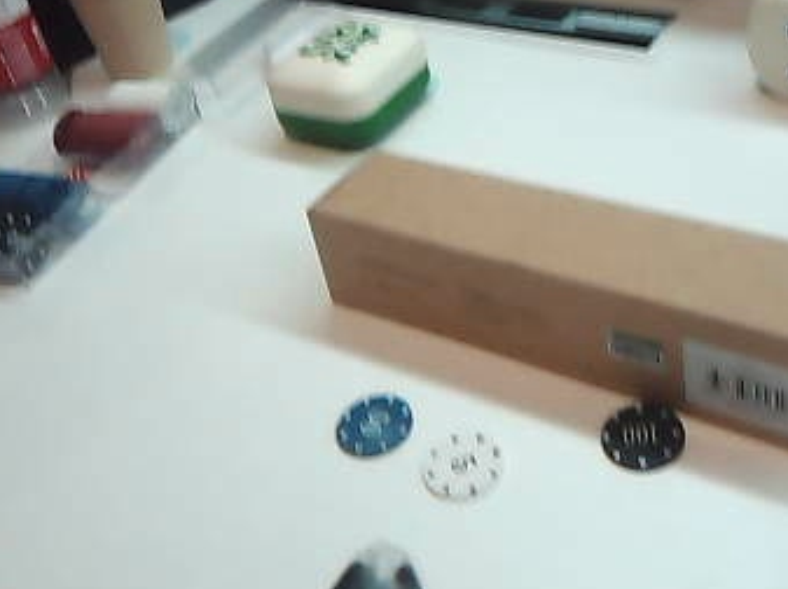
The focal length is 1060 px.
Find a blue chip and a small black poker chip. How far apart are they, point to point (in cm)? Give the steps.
Blue chip: pixel (375, 426), depth ≈ 52.6 cm
Small black poker chip: pixel (639, 435), depth ≈ 49.3 cm
Gap across the image ≈ 12.6 cm
Depth gap = 52.6 − 49.3 = 3.3 cm
Total distance = √(gap across the image² + depth gap²) = √(12.6² + 3.3²) = 13.0 cm
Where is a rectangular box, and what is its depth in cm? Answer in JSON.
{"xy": [749, 330], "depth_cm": 45.1}
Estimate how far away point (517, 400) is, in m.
0.526
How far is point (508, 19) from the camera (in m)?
0.872
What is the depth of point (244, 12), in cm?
96.5
